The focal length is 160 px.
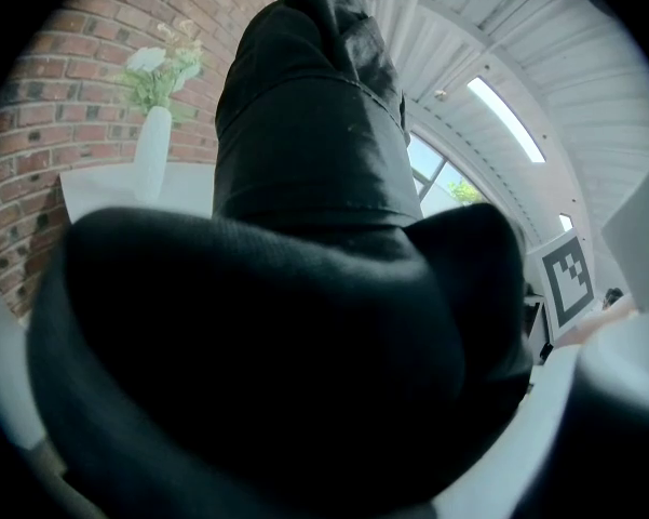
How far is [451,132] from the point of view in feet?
6.601

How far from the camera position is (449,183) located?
2.706 meters

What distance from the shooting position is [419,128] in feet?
7.291

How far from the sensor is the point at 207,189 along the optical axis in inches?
18.47

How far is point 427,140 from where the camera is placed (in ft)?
7.919

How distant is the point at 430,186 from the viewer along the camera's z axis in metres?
2.769

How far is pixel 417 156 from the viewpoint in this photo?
2641 millimetres

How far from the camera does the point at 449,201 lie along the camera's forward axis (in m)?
2.821

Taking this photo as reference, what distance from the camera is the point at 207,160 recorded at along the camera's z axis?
2.308ft
